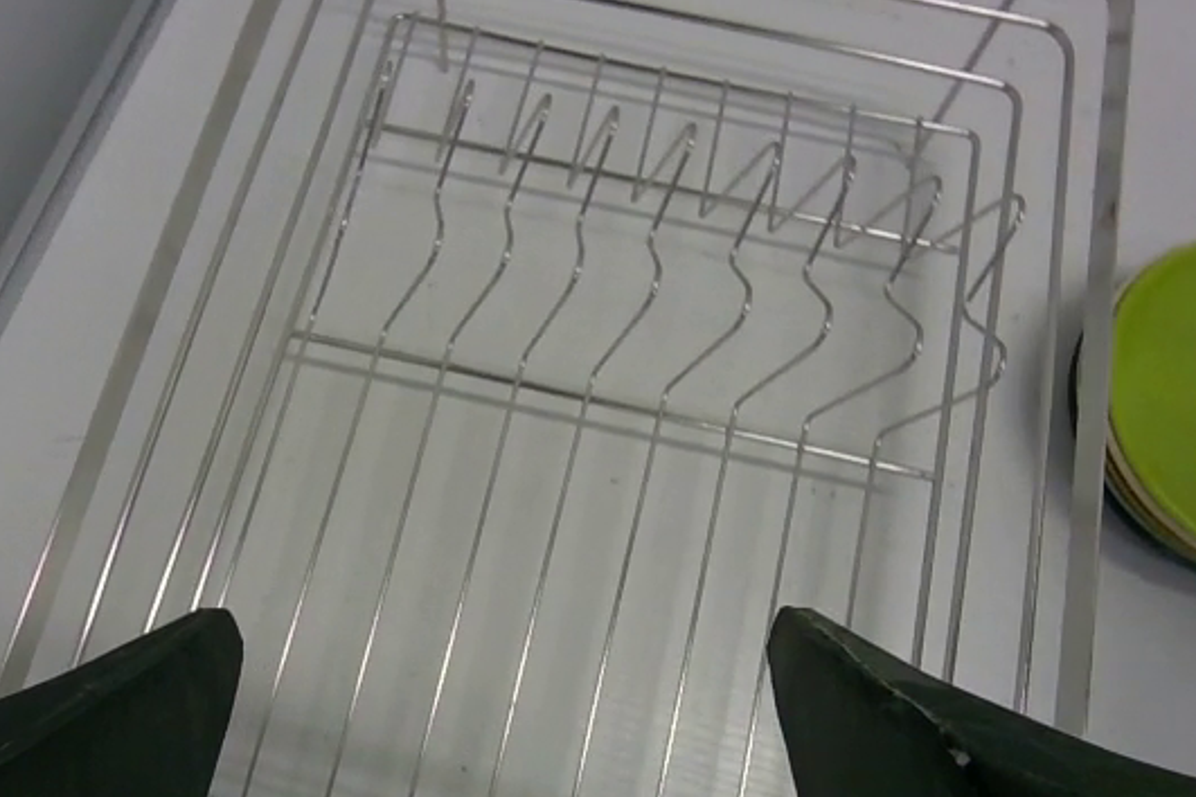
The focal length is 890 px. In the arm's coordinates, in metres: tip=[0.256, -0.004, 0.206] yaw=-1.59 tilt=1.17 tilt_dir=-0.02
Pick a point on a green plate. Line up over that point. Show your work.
Green plate: pixel (1181, 361)
Spot straight below the gripper: (506, 703)
Gap right in the image ≈ 0.292 m
Gap up in the image ≈ 0.141 m
Image right, in the arm's axes = (cos(yaw), sin(yaw)) = (cos(-1.59), sin(-1.59)) = (-0.019, -1.000)
Image up, in the arm's axes = (-sin(yaw), cos(yaw)) = (1.000, -0.019)
Move = gap right * image right + gap up * image up = 0.292 * (-0.019, -1.000) + 0.141 * (1.000, -0.019) = (0.135, -0.295) m
Goal = tip + move = (0.256, -0.004) + (0.135, -0.295) = (0.391, -0.299) m
Distance to move = sqrt(0.135^2 + (-0.295)^2) = 0.324 m
Already lined up (within 0.02 m)? 0.324 >= 0.02, so no
